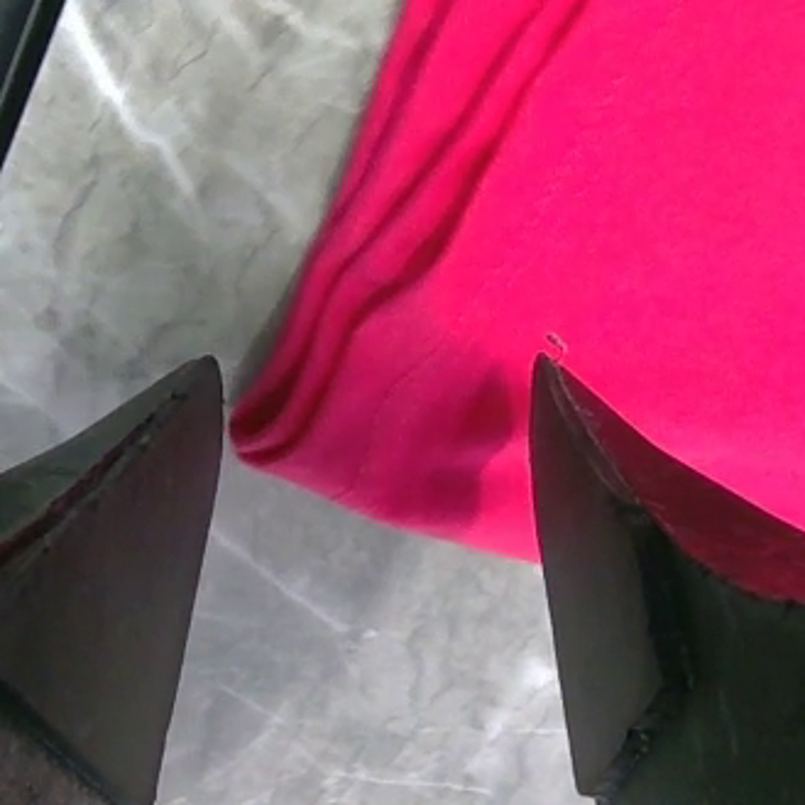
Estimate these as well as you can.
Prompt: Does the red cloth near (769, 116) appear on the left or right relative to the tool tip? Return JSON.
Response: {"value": "right"}

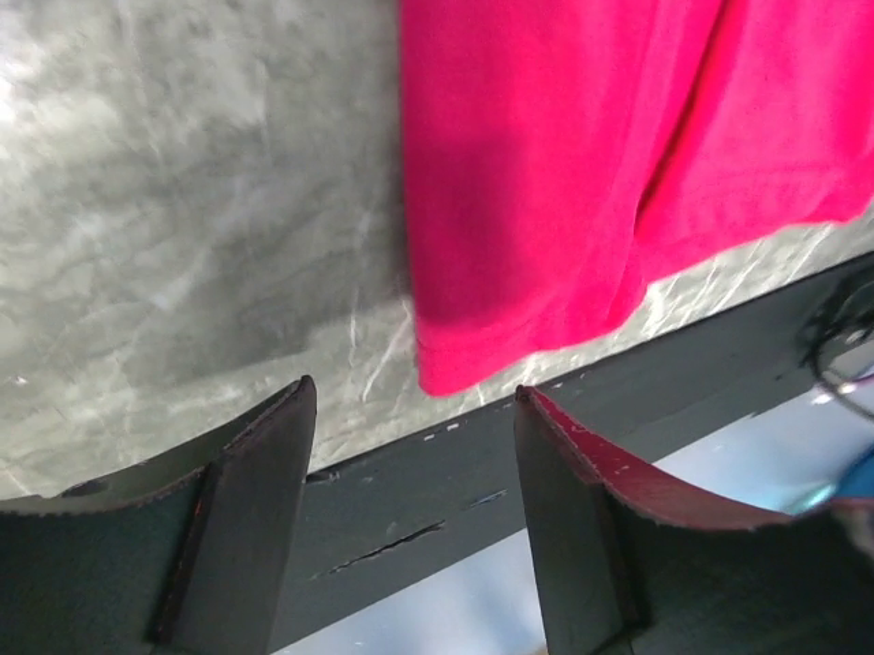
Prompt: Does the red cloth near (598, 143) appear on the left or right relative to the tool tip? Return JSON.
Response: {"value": "right"}

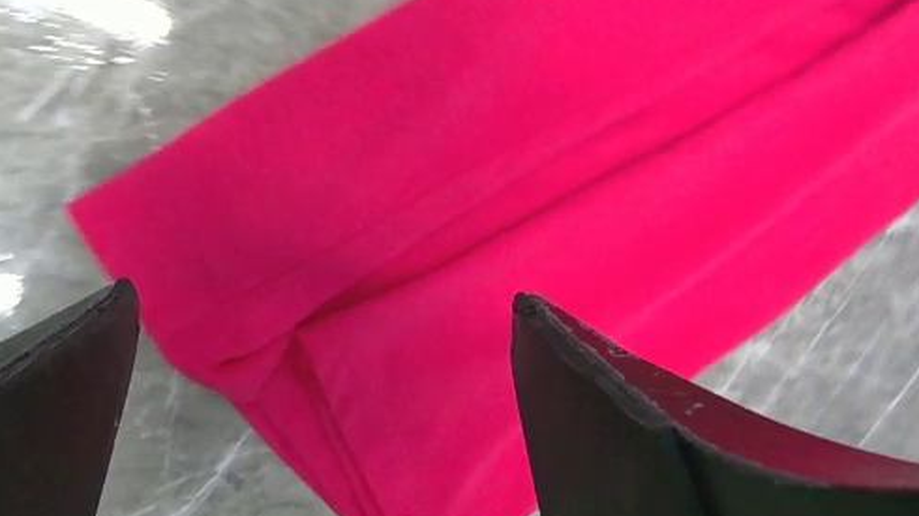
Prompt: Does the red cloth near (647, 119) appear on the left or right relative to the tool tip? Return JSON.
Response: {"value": "right"}

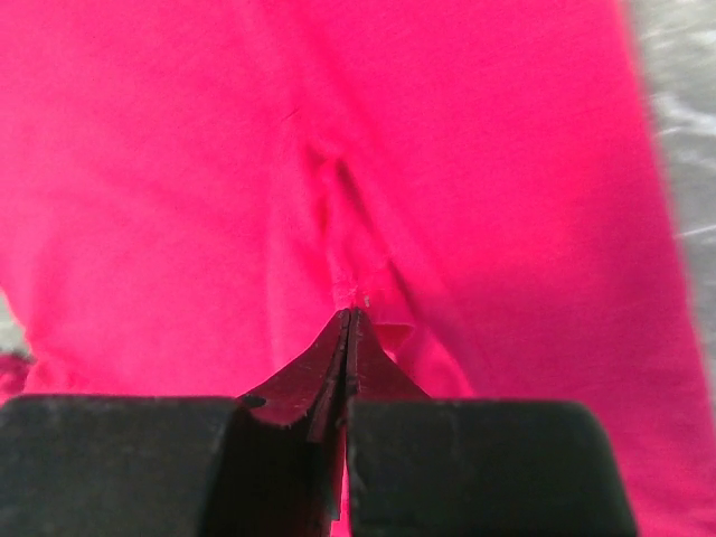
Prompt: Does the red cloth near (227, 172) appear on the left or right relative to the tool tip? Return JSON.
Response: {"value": "left"}

